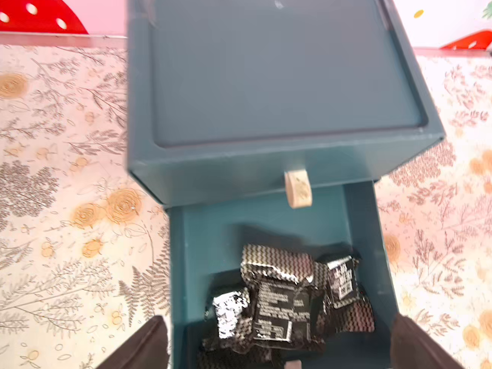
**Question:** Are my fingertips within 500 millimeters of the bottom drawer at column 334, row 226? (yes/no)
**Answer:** Yes

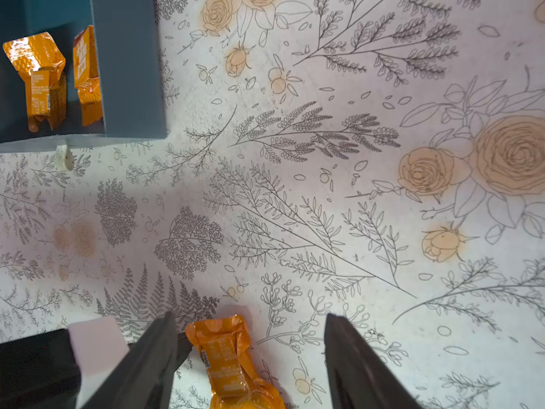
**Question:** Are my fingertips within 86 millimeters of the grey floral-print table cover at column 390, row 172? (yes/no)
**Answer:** No

